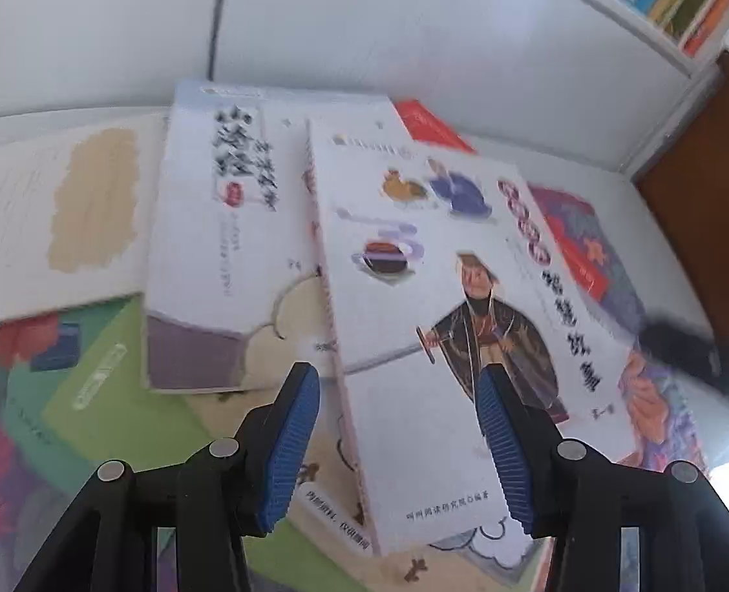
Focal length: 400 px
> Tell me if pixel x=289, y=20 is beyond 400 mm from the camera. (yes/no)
no
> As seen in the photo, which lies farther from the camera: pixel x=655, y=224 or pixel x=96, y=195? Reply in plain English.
Pixel x=655, y=224, I'd say.
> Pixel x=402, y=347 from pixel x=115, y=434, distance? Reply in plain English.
It comes to 126 mm.
